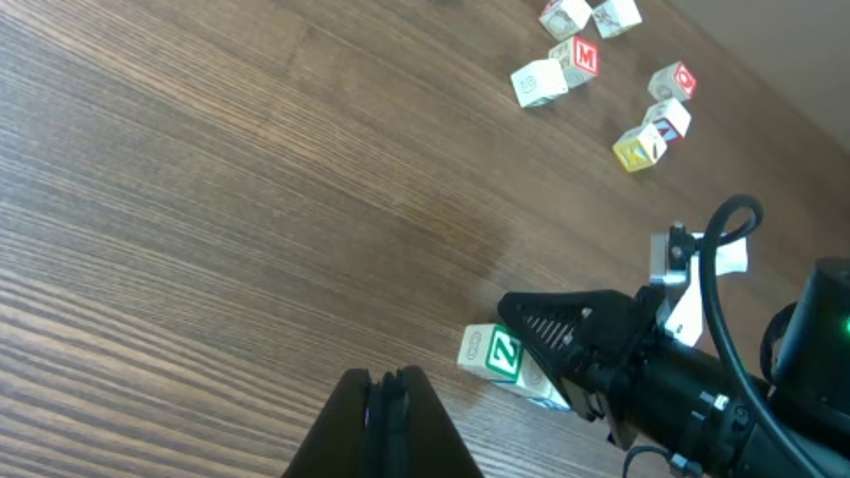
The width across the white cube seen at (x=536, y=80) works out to 4.0 cm.
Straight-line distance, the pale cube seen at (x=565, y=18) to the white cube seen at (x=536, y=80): 8.5 cm.
